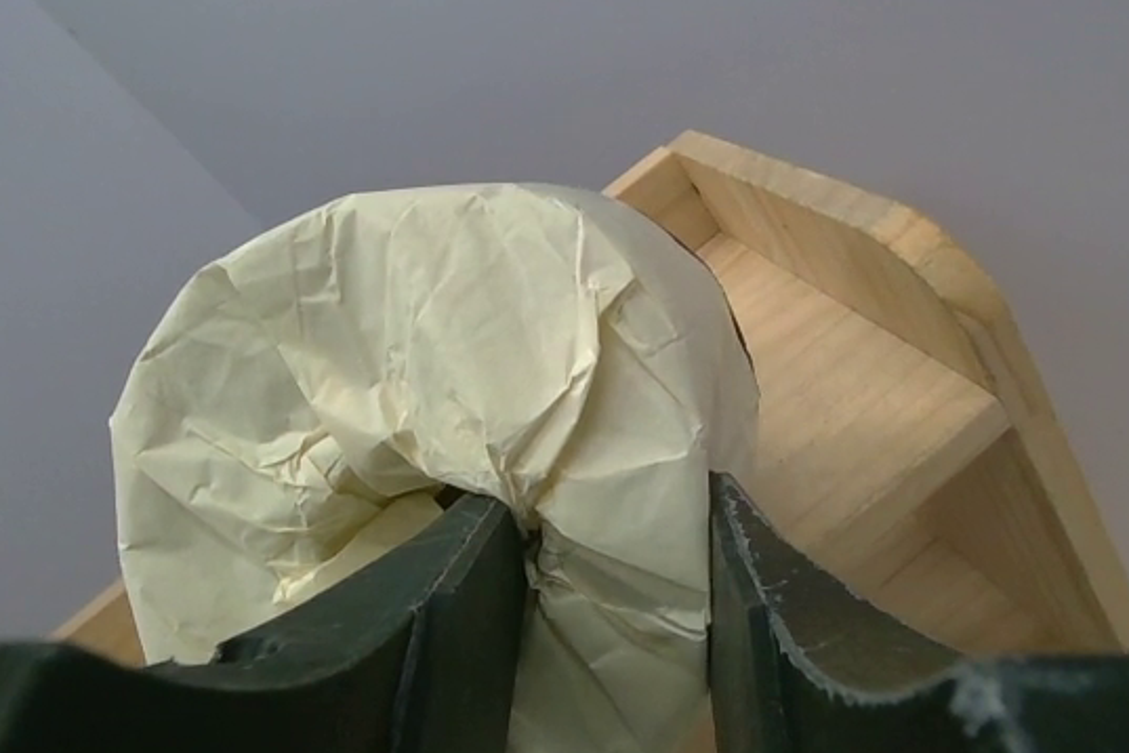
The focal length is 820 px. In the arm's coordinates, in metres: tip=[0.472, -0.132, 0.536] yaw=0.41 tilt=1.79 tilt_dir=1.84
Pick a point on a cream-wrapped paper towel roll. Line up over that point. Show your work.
Cream-wrapped paper towel roll: pixel (427, 385)
Spot straight below the gripper: (615, 484)
Error right in the image ~ -0.007 m
Error up in the image ~ -0.011 m (measured parallel to the ground, though from here the point appears above the landing spot)
Image right, in the arm's axes = (cos(yaw), sin(yaw)) = (cos(0.41), sin(0.41)) = (0.917, 0.399)
Image up, in the arm's axes = (-sin(yaw), cos(yaw)) = (-0.399, 0.917)
Move = error right * image right + error up * image up = -0.007 * (0.917, 0.399) + (-0.011) * (-0.399, 0.917) = (-0.002, -0.013) m
Target = tip + move = (0.472, -0.132) + (-0.002, -0.013) = (0.470, -0.145) m
Distance to move = sqrt((-0.002)**2 + (-0.013)**2) = 0.013 m
Lined up to begin with (within 0.02 m)? 0.013 < 0.02, so yes
